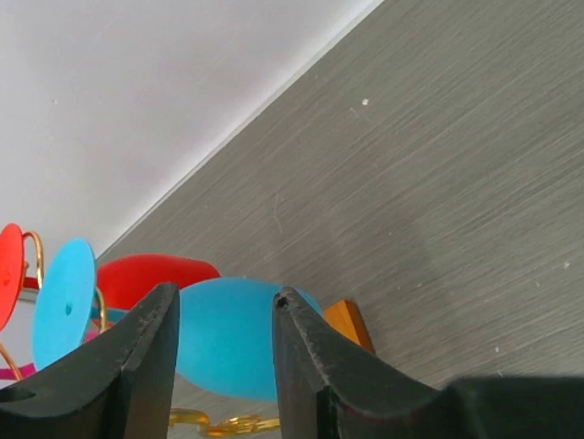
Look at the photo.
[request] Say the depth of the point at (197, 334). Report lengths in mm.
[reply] Approx. 303mm
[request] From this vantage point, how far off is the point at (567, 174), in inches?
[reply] Approx. 18.0in
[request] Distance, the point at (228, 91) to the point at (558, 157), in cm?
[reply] Approx. 42.5cm
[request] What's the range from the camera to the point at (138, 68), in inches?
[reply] Approx. 26.0in
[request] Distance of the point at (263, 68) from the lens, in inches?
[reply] Approx. 28.0in
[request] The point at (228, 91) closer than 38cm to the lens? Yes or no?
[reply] No
